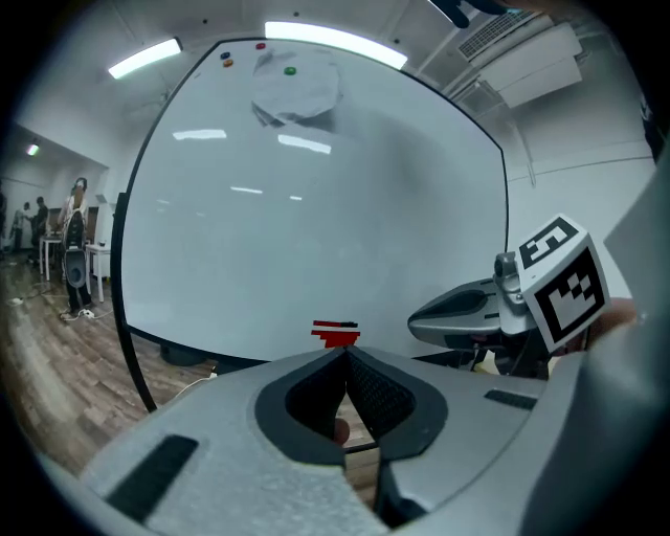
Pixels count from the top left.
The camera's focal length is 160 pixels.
Find the distance between the spot at (477,210) and the camera. Use centimetres. Roughly is fine.
=> The spot at (477,210) appears at a camera distance of 39 centimeters.
Guess how far the spot at (482,274) is from the lens. Use centimetres. Roughly is fine.
=> Measured from the camera, the spot at (482,274) is 42 centimeters away.
Am I right that the spot at (278,393) is closer to the camera than the spot at (374,214), or not? (yes/no)
=> Yes
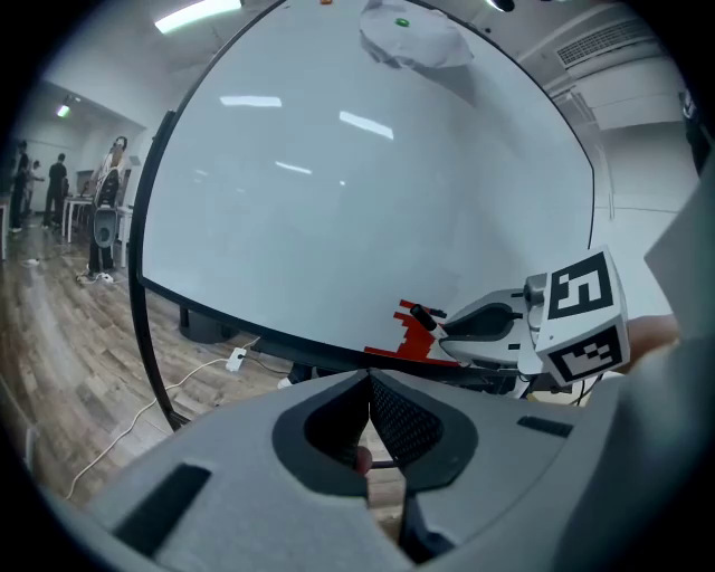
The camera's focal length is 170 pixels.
Find the distance between the spot at (492,249) and the camera. Use centimetres. Roughly is fine.
=> The spot at (492,249) appears at a camera distance of 25 centimeters.
Guess how far the spot at (425,385) is from the lens. Use centimetres. Roughly is fine.
=> Measured from the camera, the spot at (425,385) is 8 centimeters away.
Am I right that the spot at (469,192) is closer to the camera than the spot at (497,305), or not? (yes/no)
=> No
